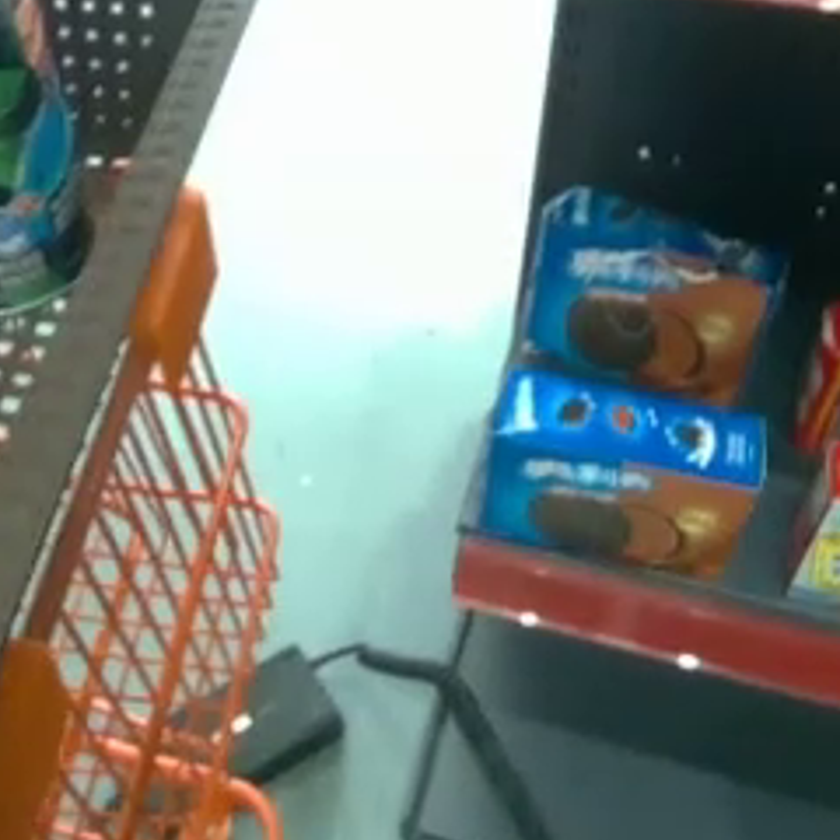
The waffle box @ x=624, y=467 measures 0.138 metres across.
Seen from the camera, the waffle box @ x=624, y=467 lies at a depth of 0.595 metres.
